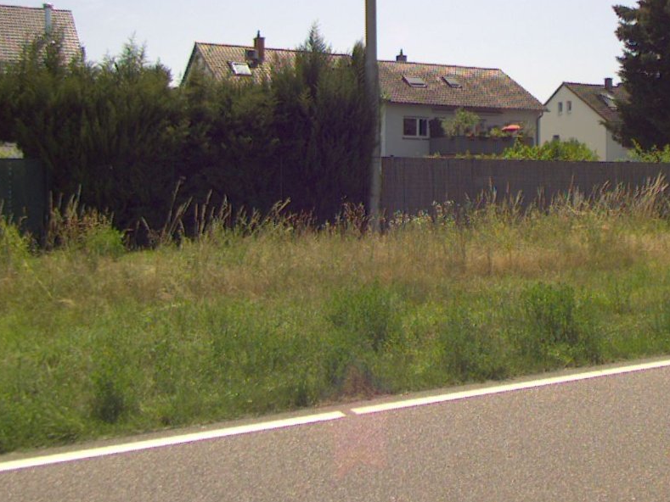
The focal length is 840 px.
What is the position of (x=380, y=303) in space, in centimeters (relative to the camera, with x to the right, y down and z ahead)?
(38, 42, 711)

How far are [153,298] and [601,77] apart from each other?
6211cm

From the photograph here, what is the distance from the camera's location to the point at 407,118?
5699cm

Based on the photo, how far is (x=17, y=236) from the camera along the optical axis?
30.1ft

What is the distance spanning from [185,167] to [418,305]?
981 centimetres

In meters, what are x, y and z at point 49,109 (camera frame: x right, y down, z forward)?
(-5.22, -2.52, 15.58)

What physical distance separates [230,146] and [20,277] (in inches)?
334

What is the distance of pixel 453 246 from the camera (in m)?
11.1

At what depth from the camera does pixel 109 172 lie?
16.3 metres

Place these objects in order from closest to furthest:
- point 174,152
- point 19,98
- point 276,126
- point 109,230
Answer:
point 109,230, point 19,98, point 174,152, point 276,126

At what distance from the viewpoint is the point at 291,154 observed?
1764 centimetres

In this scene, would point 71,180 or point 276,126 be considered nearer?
point 71,180

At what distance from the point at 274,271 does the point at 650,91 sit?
893 inches

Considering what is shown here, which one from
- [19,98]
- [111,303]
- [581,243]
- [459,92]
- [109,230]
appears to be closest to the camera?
[111,303]

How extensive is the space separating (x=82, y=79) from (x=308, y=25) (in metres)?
5.18

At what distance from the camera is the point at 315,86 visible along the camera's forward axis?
17.7m

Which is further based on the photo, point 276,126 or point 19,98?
point 276,126

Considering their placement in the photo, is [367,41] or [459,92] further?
[459,92]

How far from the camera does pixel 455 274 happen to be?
10483 millimetres

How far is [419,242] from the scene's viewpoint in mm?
11156

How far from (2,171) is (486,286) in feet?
32.0

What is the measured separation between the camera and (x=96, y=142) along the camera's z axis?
51.9ft

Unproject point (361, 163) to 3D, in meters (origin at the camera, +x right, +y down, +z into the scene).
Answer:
(0.59, -1.86, 18.22)
